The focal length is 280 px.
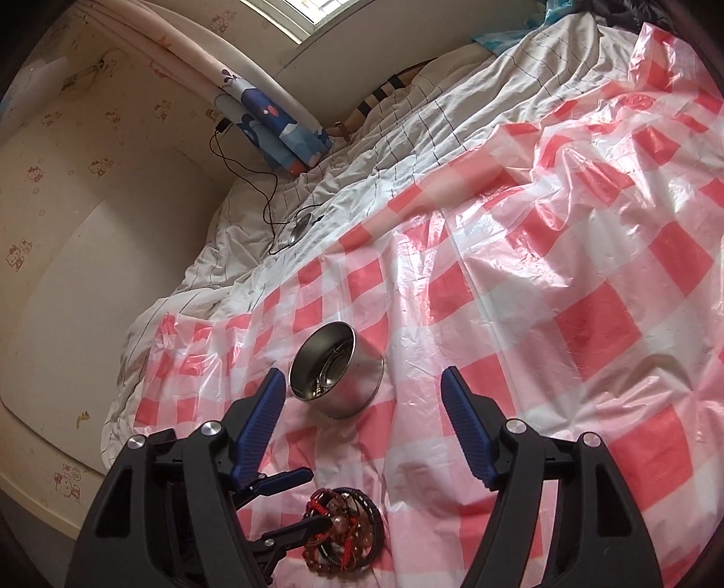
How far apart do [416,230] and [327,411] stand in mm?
253

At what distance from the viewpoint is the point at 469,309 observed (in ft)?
0.775

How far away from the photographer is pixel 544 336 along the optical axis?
0.177 metres

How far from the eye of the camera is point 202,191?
105.8 cm

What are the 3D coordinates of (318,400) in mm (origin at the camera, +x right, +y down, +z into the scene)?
(-43, 94, 255)

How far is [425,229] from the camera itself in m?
0.352

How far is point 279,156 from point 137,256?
634 millimetres

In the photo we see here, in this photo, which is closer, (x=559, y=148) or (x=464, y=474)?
(x=464, y=474)

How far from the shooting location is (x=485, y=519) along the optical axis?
12.7 cm

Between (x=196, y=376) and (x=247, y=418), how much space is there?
51.9cm

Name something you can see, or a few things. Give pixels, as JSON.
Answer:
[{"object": "cable", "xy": [267, 199]}]

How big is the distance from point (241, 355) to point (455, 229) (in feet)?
1.449

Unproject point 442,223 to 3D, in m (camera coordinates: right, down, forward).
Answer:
(0.102, -0.103, 0.339)

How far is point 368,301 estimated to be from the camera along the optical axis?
14.27 inches

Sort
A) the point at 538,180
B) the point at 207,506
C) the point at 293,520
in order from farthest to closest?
the point at 538,180 → the point at 293,520 → the point at 207,506

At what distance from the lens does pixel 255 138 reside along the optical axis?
76.6cm

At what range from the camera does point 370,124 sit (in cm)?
74.5

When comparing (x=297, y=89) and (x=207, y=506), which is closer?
(x=207, y=506)
